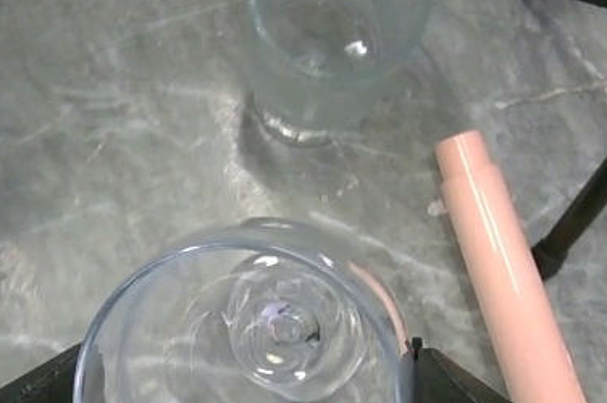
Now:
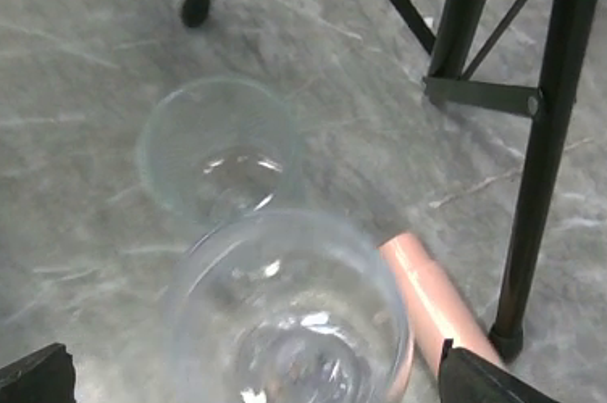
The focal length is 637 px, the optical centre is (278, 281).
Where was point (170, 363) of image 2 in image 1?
[197, 221]
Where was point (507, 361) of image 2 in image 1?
[543, 281]
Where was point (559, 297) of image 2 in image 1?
[599, 225]
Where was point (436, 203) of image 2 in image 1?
[501, 105]
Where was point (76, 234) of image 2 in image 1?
[107, 57]
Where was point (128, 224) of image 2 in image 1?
[168, 58]
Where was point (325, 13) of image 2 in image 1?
out of view
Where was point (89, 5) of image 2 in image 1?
out of view
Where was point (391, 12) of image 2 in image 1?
out of view
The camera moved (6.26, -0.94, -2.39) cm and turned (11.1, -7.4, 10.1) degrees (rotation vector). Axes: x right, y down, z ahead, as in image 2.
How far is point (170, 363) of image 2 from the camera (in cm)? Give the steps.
Same point in image 1: (197, 221)
Lens distortion: small
With the camera's turn undone = (197, 221) rotated by (-11.1, 7.4, -10.1) degrees = (281, 352)
Shift in x = 281 - 170 = 111 px
Pixels from centre = 281 - 278 = 3 px
Depth = (focal length * move right - pixels from centre * move ahead) / shift = (637 * 6.26 - 3 * (-2.39)) / 111 = (3987.62 - (-7.17)) / 111 = 3994.79 / 111 = 36.0 cm
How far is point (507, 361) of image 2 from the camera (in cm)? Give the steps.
Same point in image 1: (543, 281)
Lens distortion: small
With the camera's turn undone = (543, 281) rotated by (-11.1, 7.4, -10.1) degrees = (656, 351)
Shift in x = 656 - 507 = 149 px
Pixels from centre = 656 - 278 = 378 px
Depth = (focal length * move right - pixels from centre * move ahead) / shift = (637 * 6.26 - 378 * (-2.39)) / 149 = (3987.62 - (-903.42)) / 149 = 4891.04 / 149 = 32.8 cm
